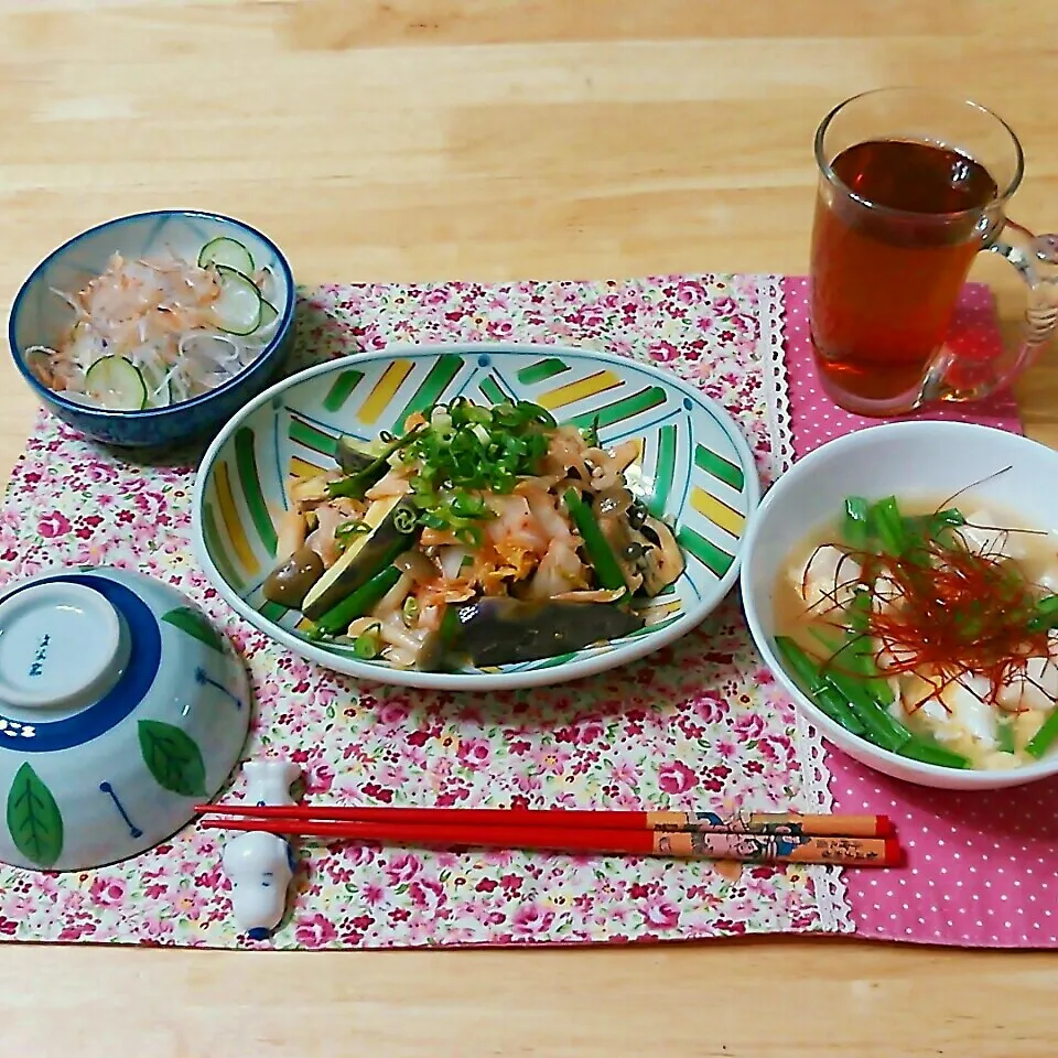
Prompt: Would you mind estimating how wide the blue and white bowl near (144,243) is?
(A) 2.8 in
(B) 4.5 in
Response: B

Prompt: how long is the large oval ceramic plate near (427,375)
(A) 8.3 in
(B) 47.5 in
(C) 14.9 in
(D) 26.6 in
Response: A

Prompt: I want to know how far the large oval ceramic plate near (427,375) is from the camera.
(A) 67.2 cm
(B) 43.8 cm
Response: A

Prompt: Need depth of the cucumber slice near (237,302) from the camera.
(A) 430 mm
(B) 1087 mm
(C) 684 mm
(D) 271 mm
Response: C

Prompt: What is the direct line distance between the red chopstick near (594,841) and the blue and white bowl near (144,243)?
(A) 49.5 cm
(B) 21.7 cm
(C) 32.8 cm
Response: C

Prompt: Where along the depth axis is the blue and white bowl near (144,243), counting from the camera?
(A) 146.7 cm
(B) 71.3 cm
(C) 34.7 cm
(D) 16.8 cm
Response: B

